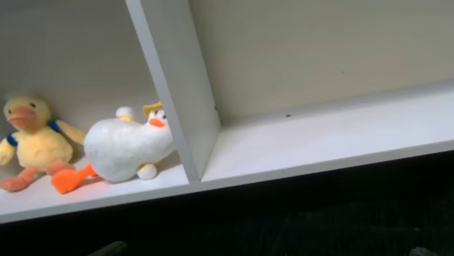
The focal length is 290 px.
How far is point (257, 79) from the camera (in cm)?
44.6
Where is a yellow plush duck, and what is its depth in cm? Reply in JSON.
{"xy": [29, 136], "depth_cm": 39.2}
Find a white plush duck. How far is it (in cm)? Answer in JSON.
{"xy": [121, 150], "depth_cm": 31.9}
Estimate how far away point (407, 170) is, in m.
0.40
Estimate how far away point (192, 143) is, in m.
0.32
